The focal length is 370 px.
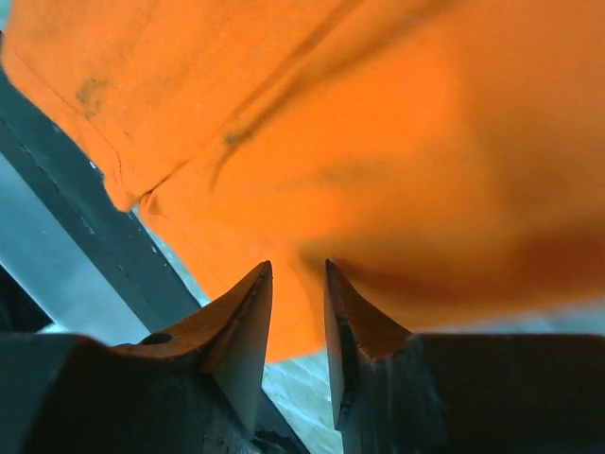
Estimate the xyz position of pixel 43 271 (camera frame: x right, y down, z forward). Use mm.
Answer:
(-331, 58, 455)

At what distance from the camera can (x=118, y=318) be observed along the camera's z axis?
1.248 feet

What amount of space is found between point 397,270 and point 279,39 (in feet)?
0.289

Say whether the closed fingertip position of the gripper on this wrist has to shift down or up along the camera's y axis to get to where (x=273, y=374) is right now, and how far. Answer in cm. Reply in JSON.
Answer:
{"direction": "down", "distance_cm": 8.6}

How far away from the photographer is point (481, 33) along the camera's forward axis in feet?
0.275

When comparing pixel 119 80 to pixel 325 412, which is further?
pixel 325 412

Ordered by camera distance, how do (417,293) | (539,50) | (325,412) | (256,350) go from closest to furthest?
(539,50) < (256,350) < (417,293) < (325,412)

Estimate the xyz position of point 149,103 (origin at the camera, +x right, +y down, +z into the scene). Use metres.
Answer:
(-0.069, -0.052, 0.158)

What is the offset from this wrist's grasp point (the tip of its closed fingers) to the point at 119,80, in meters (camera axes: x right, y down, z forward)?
(-0.078, -0.081, 0.012)

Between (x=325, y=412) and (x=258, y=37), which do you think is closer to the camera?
(x=258, y=37)

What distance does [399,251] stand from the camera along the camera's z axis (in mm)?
133

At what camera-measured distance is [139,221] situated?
237mm

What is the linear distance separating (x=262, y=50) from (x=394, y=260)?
0.275ft

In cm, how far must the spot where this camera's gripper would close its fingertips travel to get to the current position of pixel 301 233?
1.6

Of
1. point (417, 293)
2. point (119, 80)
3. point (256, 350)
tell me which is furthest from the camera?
point (119, 80)

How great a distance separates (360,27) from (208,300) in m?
0.200

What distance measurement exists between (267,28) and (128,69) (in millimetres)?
78

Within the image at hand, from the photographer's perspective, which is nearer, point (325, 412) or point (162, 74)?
point (162, 74)

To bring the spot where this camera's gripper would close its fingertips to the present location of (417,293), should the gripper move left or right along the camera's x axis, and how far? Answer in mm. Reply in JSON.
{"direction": "right", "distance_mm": 46}

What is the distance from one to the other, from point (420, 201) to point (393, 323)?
0.045m

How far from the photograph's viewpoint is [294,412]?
0.917ft

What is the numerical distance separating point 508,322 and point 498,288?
15 millimetres

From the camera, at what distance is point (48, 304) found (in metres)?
0.550

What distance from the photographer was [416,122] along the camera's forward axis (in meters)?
0.104

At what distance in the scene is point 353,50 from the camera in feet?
0.329

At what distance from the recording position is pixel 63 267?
1.279 feet

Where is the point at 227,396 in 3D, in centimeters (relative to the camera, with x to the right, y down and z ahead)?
(-1.6, 3.4, 7.3)
